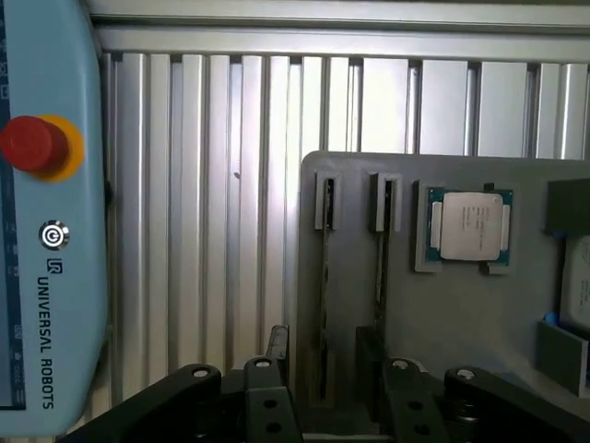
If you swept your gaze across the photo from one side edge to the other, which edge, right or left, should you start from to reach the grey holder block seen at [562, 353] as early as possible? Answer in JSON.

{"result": "right"}

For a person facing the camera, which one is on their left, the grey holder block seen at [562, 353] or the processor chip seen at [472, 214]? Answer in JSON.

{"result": "the grey holder block"}

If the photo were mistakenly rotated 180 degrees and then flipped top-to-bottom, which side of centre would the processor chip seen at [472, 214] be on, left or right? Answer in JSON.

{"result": "left"}

